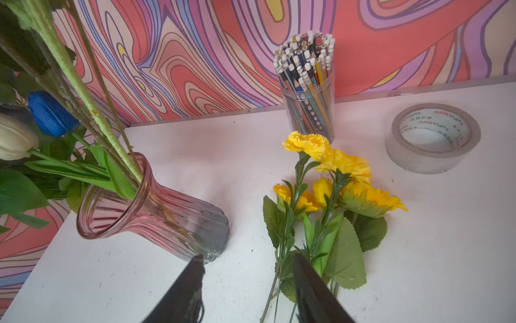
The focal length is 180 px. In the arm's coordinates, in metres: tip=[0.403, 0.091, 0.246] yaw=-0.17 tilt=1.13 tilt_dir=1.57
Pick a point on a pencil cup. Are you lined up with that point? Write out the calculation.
Pencil cup: pixel (309, 104)
Going straight down, the gripper lands at: (302, 291)
Error right in the image ≈ 0.062 m
Error up in the image ≈ 0.229 m
Image right, in the arm's axes = (cos(yaw), sin(yaw)) = (cos(-0.17), sin(-0.17)) = (0.986, -0.169)
Image up, in the arm's axes = (-sin(yaw), cos(yaw)) = (0.169, 0.986)
Move = error right × image right + error up × image up = 0.062 × (0.986, -0.169) + 0.229 × (0.169, 0.986) = (0.100, 0.215) m
Goal = tip + move = (0.403, 0.091) + (0.100, 0.215) = (0.503, 0.306) m
Distance to move = √(0.100² + 0.215²) = 0.237 m
Lined up (within 0.02 m)? 0.237 ≥ 0.02, so no
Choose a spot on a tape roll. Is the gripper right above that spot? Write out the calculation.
Tape roll: pixel (434, 135)
Going straight down, the gripper lands at: (302, 291)
Error right in the image ≈ 0.259 m
Error up in the image ≈ 0.208 m
Image right, in the arm's axes = (cos(yaw), sin(yaw)) = (cos(-0.17), sin(-0.17)) = (0.986, -0.169)
Image up, in the arm's axes = (-sin(yaw), cos(yaw)) = (0.169, 0.986)
Move = error right × image right + error up × image up = 0.259 × (0.986, -0.169) + 0.208 × (0.169, 0.986) = (0.291, 0.161) m
Goal = tip + move = (0.403, 0.091) + (0.291, 0.161) = (0.694, 0.252) m
Distance to move = √(0.291² + 0.161²) = 0.333 m
Lined up (within 0.02 m)? 0.333 ≥ 0.02, so no
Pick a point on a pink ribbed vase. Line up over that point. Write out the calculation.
Pink ribbed vase: pixel (183, 223)
Going straight down, the gripper lands at: (302, 291)
Error right in the image ≈ -0.151 m
Error up in the image ≈ 0.075 m
Image right, in the arm's axes = (cos(yaw), sin(yaw)) = (cos(-0.17), sin(-0.17)) = (0.986, -0.169)
Image up, in the arm's axes = (-sin(yaw), cos(yaw)) = (0.169, 0.986)
Move = error right × image right + error up × image up = -0.151 × (0.986, -0.169) + 0.075 × (0.169, 0.986) = (-0.136, 0.099) m
Goal = tip + move = (0.403, 0.091) + (-0.136, 0.099) = (0.267, 0.190) m
Distance to move = √((-0.136)² + 0.099²) = 0.168 m
Lined up to begin with (within 0.02 m)? 0.168 ≥ 0.02, so no
